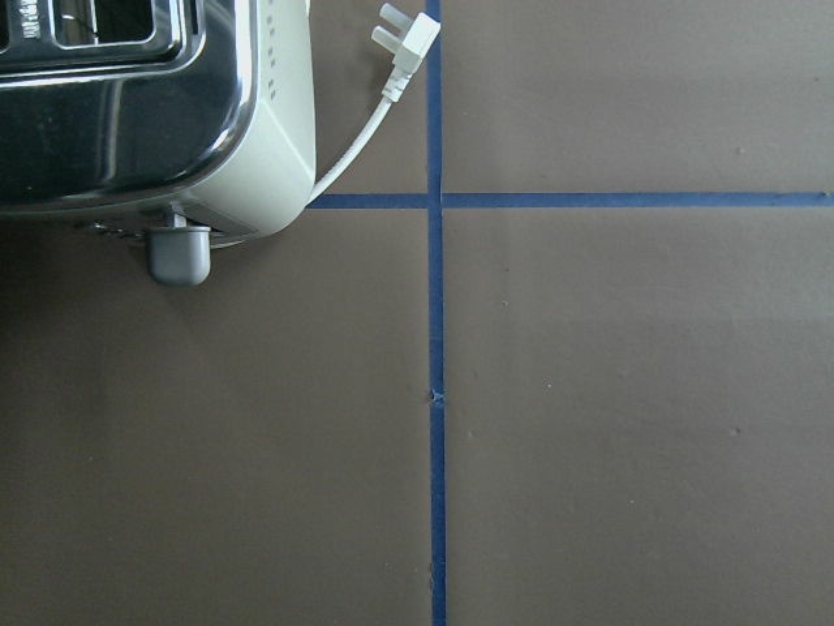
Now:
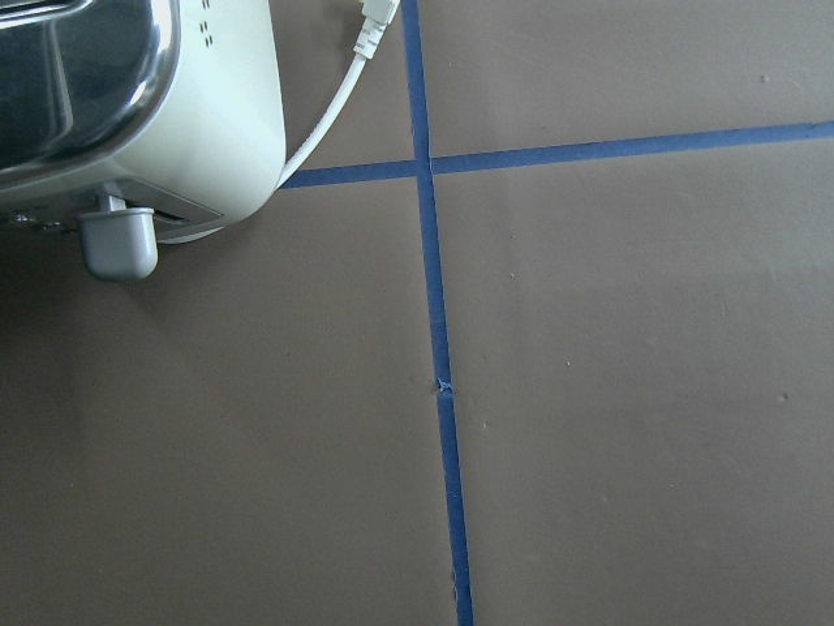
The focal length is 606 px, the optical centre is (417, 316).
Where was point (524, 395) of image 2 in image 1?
[507, 411]
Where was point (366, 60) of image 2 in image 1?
[392, 103]
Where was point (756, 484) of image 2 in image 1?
[705, 507]
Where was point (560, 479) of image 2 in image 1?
[533, 488]
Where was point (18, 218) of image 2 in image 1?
[94, 225]
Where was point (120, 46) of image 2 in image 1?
[209, 101]
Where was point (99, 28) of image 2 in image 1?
[193, 85]
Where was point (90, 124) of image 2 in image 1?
[177, 163]
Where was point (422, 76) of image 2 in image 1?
[440, 120]
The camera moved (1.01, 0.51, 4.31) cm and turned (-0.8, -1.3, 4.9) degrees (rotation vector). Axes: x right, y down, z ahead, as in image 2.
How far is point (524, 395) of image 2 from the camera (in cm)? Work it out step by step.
Same point in image 1: (507, 411)
Lens distortion: small
Without the rotation = (507, 411) rotated by (0.8, 1.3, -4.9) degrees = (528, 394)
Parallax in x = 528 - 524 = 4 px, too small to triangulate
Depth ≈ 37.1 cm
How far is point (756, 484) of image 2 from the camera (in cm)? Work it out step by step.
Same point in image 1: (705, 507)
Lens distortion: small
Without the rotation = (705, 507) rotated by (0.8, 1.3, -4.9) degrees = (736, 474)
Parallax in x = 736 - 756 = -20 px
Pixels from centre = 736 - 417 = 319 px
Depth = (focal length · move right - pixels from centre · move ahead) / parallax = (606 · 1.01 - 319 · 4.31) / (-20) = (612.06 - 1374.89) / (-20) = -762.83 / (-20) = 38.1 cm
